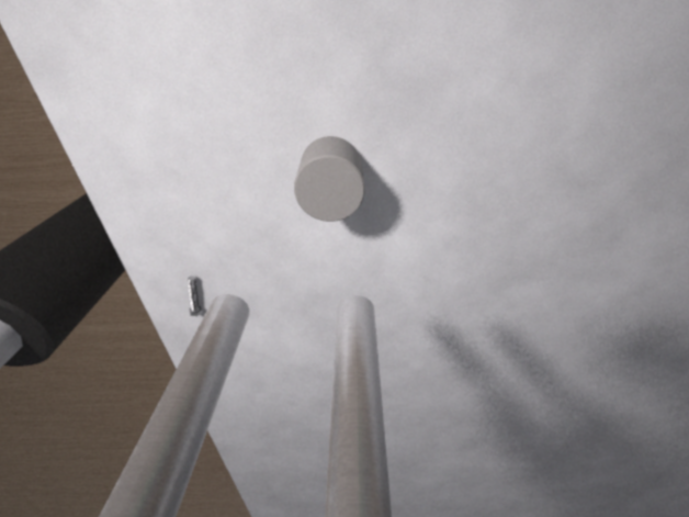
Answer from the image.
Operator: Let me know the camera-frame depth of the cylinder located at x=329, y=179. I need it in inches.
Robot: 7.1 inches
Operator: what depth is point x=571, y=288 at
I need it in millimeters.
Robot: 276 millimeters
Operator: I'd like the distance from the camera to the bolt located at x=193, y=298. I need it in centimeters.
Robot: 27.0 centimeters
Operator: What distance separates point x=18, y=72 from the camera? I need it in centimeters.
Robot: 96.9 centimeters
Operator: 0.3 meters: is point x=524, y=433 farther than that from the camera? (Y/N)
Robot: Y
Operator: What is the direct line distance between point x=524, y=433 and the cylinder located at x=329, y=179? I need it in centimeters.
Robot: 41.0 centimeters
